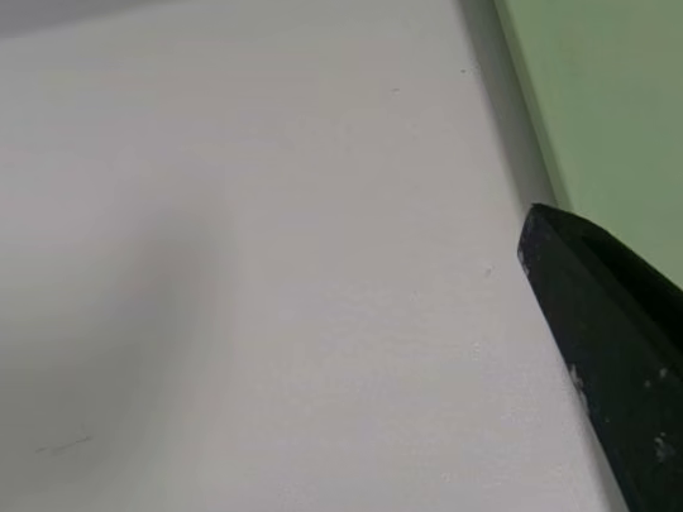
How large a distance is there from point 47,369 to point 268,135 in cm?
9.6

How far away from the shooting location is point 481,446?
0.237 meters

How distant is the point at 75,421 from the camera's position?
223 millimetres

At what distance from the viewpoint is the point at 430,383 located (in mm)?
239

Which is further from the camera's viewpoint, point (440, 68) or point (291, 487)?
point (440, 68)

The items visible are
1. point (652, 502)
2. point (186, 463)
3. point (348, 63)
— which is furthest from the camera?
point (348, 63)

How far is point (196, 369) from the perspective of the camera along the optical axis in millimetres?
231

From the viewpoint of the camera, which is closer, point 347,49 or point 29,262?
point 29,262

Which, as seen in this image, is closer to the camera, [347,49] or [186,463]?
[186,463]

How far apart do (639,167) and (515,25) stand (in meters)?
0.054

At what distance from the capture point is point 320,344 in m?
0.237

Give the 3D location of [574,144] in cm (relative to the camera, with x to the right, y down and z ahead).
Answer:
(6.5, -3.2, 25.8)

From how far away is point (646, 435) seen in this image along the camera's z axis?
0.102 metres

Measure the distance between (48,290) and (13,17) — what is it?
91 millimetres

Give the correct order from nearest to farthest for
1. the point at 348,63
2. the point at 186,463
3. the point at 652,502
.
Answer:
the point at 652,502 < the point at 186,463 < the point at 348,63

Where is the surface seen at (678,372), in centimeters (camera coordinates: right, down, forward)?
(3.4, 1.2, 9.5)

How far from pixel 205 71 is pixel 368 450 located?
0.123 metres

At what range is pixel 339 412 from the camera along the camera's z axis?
23.4 centimetres

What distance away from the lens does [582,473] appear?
9.43 inches

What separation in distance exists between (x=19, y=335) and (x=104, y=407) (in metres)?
0.033

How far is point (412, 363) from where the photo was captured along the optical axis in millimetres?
240

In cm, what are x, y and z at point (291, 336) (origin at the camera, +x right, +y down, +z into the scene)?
(-1.5, 2.3, 23.7)

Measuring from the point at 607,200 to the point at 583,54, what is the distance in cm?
4.5
